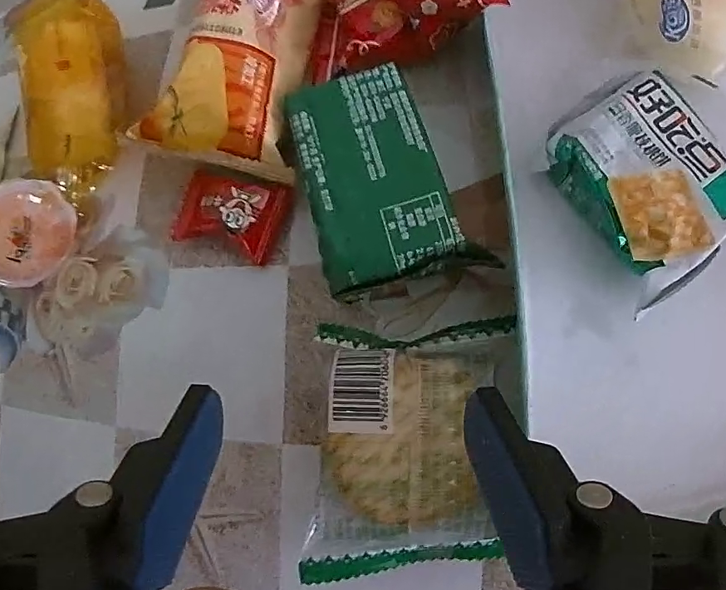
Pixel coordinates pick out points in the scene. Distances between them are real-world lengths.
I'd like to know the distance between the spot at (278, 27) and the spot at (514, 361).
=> 0.145 m
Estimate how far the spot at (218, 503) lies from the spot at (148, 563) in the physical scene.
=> 0.100 m
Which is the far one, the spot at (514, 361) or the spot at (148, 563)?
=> the spot at (514, 361)
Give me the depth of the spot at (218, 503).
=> 0.160 m
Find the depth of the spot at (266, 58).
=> 0.163 m
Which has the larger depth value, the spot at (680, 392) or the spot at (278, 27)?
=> the spot at (278, 27)
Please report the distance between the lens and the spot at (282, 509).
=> 0.157 m
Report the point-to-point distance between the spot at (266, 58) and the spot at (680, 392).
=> 0.183 m
